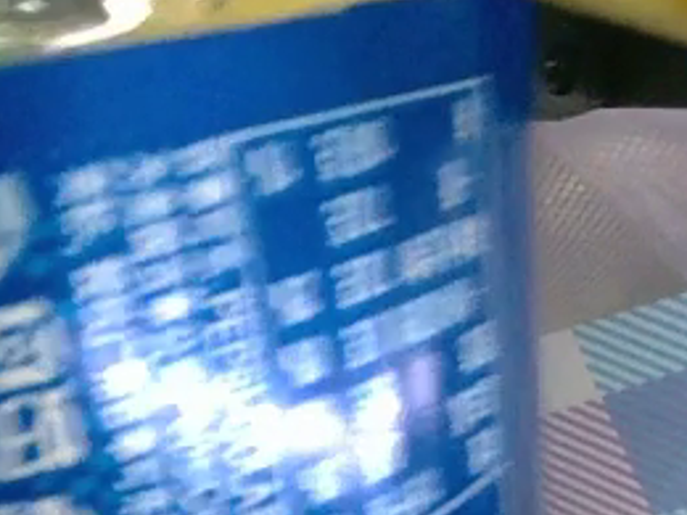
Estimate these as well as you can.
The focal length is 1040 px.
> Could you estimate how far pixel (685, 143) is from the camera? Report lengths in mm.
321 mm
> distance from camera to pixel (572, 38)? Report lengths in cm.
13.2 cm
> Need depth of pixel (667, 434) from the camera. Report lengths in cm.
67.8 cm
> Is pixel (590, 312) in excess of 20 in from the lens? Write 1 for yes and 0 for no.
0
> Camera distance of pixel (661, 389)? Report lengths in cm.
67.5 cm
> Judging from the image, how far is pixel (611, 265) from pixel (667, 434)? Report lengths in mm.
352 mm
